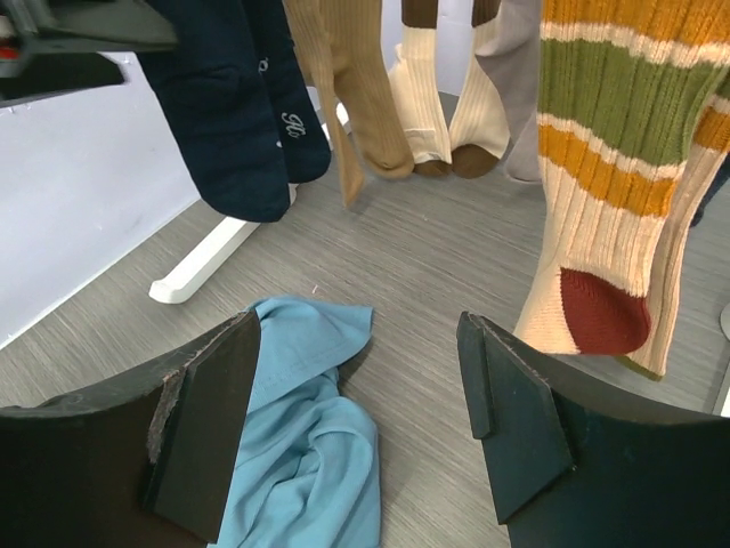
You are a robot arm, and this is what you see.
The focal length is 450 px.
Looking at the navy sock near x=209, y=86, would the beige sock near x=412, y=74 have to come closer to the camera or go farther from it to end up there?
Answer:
Closer.
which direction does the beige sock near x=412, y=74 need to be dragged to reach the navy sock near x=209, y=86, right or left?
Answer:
Left.
